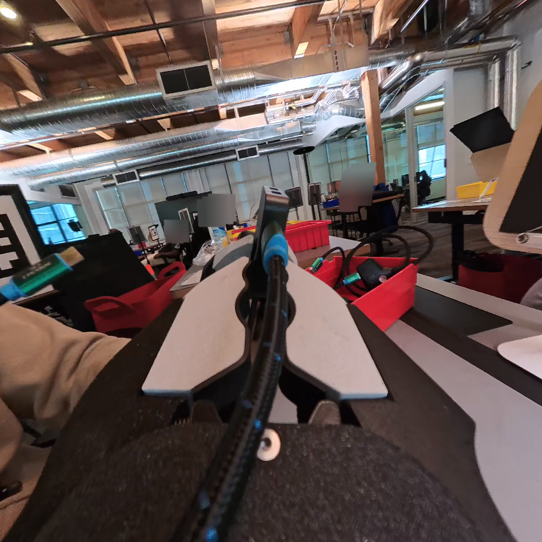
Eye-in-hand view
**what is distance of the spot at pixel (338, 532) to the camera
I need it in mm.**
38 millimetres.

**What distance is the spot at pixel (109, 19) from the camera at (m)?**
2.830 metres.

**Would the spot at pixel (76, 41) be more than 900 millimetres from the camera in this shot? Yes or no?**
Yes.

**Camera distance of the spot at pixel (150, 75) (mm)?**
3680 millimetres.

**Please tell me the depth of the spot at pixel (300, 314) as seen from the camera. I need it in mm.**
89 millimetres.

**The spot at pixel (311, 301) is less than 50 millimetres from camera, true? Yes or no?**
No.

